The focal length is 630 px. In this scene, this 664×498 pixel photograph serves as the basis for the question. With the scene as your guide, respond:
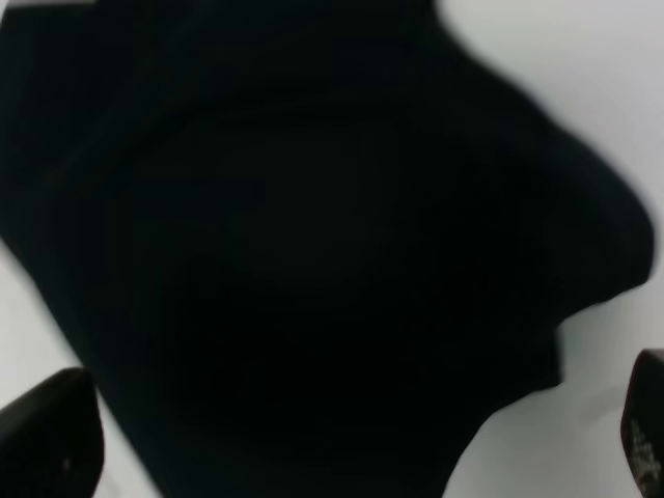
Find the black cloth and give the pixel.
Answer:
(312, 249)

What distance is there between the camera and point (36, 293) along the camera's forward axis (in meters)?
0.243

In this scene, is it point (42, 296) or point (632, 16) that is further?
point (632, 16)

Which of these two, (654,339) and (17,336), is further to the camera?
(654,339)

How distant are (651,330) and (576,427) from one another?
6.0 cm

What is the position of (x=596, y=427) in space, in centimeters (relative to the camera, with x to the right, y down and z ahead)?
(12.8, 8.8, 30.7)

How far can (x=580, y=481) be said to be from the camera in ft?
1.009

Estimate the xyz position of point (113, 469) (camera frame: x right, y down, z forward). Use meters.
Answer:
(-0.083, 0.086, 0.244)

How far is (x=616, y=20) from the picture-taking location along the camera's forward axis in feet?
1.039

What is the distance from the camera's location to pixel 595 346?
30.9cm

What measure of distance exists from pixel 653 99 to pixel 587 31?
1.88 inches

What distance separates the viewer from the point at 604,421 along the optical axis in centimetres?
30.8

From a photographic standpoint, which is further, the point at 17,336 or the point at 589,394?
the point at 589,394

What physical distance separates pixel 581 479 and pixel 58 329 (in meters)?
0.248

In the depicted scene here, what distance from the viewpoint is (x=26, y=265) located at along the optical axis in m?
0.243

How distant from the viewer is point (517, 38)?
300 mm

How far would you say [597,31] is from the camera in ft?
1.026
